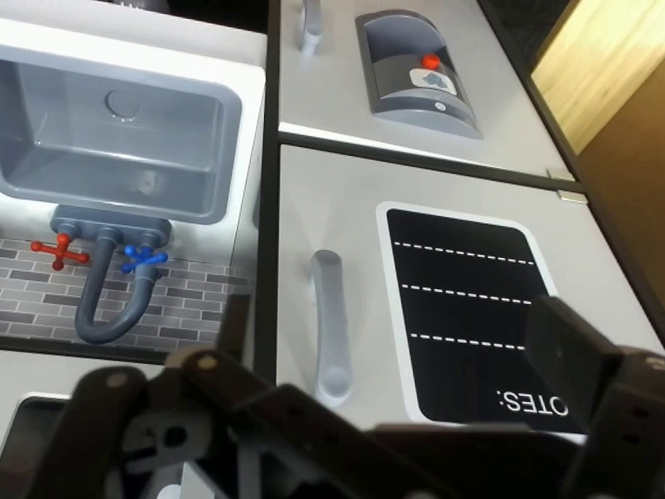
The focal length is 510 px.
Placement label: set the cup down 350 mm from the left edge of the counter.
What's the range from the camera to the surface at (349, 318)? I need it in m.

0.321

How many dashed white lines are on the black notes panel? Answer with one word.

Three

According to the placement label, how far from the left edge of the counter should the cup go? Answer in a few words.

350 mm

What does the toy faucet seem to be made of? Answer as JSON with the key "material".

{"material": "plastic"}

The handle located at (332, 326) is less than 0.5 m from camera, true? Answer yes or no.

yes

I want the one farther from the camera, the surface at (411, 316) or the surface at (115, 172).

surface at (115, 172)

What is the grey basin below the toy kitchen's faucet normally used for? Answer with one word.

Washing

